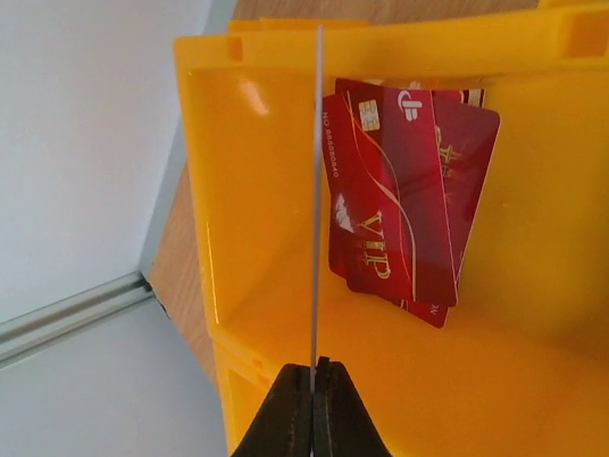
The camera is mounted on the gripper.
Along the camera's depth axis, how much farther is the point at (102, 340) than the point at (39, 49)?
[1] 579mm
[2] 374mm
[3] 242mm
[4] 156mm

[3] 242mm

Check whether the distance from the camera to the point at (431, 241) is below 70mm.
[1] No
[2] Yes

[1] No

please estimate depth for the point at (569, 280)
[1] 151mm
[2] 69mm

[1] 151mm

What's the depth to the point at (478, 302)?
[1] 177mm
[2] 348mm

[1] 177mm

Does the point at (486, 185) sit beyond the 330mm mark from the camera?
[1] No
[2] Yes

[1] No

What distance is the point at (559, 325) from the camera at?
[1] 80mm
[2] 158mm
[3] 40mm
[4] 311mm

[2] 158mm

